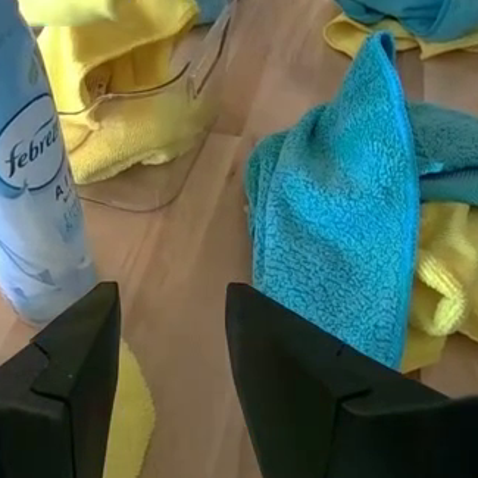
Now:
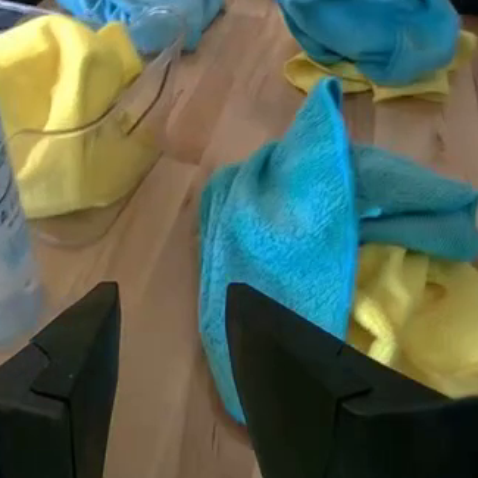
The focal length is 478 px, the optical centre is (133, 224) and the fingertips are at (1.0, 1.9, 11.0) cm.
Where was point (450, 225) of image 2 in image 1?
out of view
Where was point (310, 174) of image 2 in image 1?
[364, 133]
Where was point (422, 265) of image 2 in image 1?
out of view
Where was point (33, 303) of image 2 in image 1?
[87, 280]
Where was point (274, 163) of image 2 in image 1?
[323, 127]
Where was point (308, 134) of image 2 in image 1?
[359, 93]
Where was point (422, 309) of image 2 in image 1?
out of view
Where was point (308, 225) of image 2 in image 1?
[365, 186]
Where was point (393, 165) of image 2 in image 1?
[451, 120]
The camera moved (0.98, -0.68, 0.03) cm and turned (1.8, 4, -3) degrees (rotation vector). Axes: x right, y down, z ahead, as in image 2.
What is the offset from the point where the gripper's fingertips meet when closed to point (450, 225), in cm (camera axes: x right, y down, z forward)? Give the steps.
Same point in image 1: out of view, so can't triangulate
Depth by eye ~ 27.0 cm
Right of the camera ~ 18.1 cm
Down from the camera ~ 0.0 cm
From the fingertips = (right, down, depth) - fingertips = (18.1, 0.0, 27.0) - (1.0, 1.9, 11.0) = (17.1, -1.9, 16.0) cm
Between the fingers? no
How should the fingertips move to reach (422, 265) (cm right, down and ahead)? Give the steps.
Same point in image 1: out of view, so can't triangulate
Depth by eye ~ 26.0 cm
Right of the camera ~ 15.9 cm
Down from the camera ~ 2.2 cm
From the fingertips = (right, down, depth) - fingertips = (15.9, 2.2, 26.0) - (1.0, 1.9, 11.0) = (14.9, 0.3, 15.0) cm
Between the fingers? no
